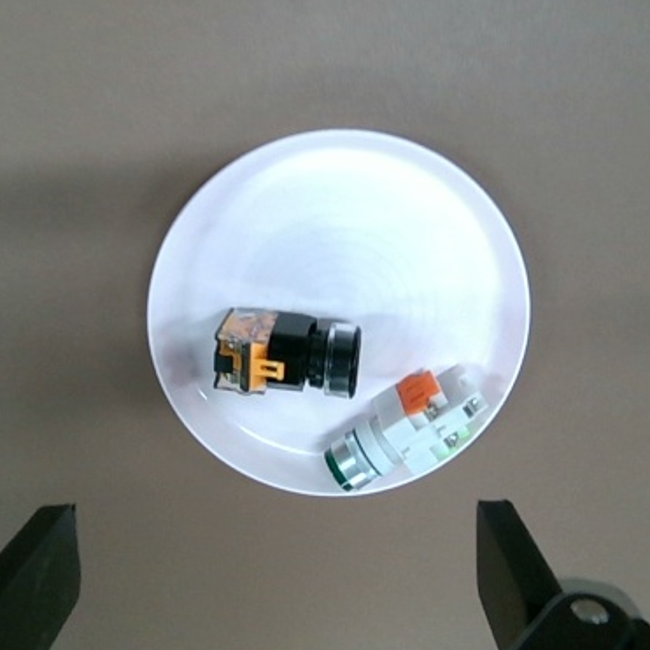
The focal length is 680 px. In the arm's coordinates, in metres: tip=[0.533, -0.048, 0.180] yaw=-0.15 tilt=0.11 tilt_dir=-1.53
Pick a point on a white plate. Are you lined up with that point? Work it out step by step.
White plate: at (358, 228)
Spot straight below the gripper: (287, 319)
Gap right in the image ~ 0.035 m
Gap up in the image ~ 0.040 m
Image right, in the arm's axes = (cos(yaw), sin(yaw)) = (cos(-0.15), sin(-0.15)) = (0.989, -0.149)
Image up, in the arm's axes = (-sin(yaw), cos(yaw)) = (0.149, 0.989)
Move = gap right * image right + gap up * image up = 0.035 * (0.989, -0.149) + 0.040 * (0.149, 0.989) = (0.041, 0.034) m
New position = tip + move = (0.533, -0.048) + (0.041, 0.034) = (0.574, -0.014) m
Length of the move = sqrt(0.041**2 + 0.034**2) = 0.053 m
Lined up (within 0.02 m)? 0.053 >= 0.02, so no
